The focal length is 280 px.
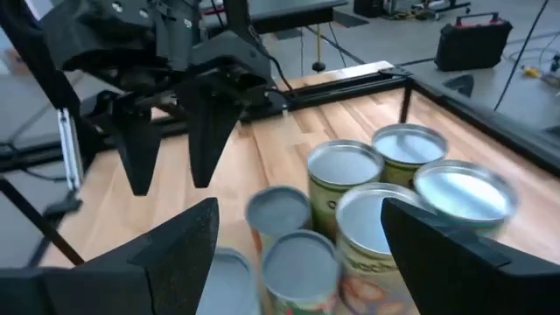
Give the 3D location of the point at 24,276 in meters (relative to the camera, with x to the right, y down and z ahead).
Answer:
(-0.032, 0.015, 0.035)

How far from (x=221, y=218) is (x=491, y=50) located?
302.4 cm

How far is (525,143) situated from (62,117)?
79.7cm

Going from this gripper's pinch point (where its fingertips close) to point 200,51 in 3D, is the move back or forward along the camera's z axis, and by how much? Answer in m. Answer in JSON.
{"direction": "forward", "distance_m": 0.082}

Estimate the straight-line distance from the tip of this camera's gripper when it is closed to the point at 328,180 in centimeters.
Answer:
13.9

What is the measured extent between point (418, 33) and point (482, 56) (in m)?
1.192

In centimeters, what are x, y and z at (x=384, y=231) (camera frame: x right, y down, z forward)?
(4.0, 2.7, 10.5)

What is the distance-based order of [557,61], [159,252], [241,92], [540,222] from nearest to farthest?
[159,252] → [241,92] → [540,222] → [557,61]

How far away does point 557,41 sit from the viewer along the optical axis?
2.800 m

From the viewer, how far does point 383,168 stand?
0.253 meters

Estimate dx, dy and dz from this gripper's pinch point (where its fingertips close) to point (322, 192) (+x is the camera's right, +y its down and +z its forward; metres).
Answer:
(0.029, 0.012, 0.144)

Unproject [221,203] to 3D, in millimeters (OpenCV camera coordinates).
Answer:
(-86, 68, 435)

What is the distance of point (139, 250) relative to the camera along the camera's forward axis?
6.5 centimetres

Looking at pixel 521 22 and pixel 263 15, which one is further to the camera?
pixel 521 22

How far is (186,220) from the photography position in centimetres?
8.3

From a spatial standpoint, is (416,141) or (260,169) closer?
(416,141)

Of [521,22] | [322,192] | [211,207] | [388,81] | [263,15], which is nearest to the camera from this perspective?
[211,207]

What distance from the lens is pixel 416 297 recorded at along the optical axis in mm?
86

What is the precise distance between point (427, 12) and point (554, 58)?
1922 mm

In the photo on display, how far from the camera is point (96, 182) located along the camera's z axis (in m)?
0.518

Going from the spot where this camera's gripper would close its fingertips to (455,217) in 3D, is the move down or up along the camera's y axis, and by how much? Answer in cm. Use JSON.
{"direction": "down", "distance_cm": 2.2}

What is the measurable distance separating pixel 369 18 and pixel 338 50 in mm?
1472

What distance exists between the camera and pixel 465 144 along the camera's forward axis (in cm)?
48.2

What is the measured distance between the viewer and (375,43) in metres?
3.389

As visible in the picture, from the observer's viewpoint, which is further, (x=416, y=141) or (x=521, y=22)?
(x=521, y=22)

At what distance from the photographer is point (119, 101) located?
0.835 ft

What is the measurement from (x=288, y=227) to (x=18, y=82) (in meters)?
5.314
